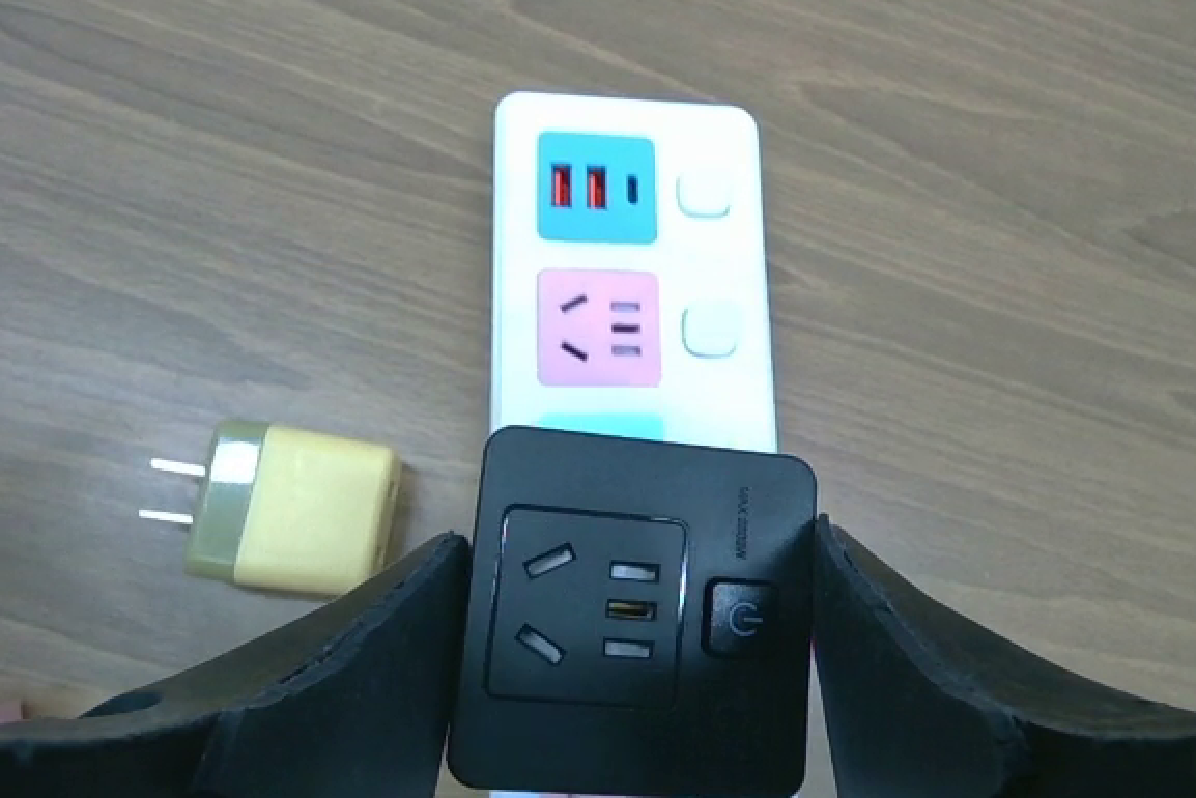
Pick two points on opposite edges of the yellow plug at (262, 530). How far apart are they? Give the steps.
Physical size ≈ 4.1 cm
Opposite edges: (251, 587), (284, 425)
Apparent size = √((284 − 251)² + (587 − 425)²) = 165 px
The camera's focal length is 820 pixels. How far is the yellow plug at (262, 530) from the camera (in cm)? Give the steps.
Distance = focal length × physical size / apparent size = 820 × 4.1 / 165 = 20.4 cm
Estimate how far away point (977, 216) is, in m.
0.289
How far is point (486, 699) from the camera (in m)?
0.127
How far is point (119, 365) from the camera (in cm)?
22.8
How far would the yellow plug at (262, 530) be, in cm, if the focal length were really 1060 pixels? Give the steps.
Distance = focal length × physical size / apparent size = 1060 × 4.1 / 165 = 26.3 cm
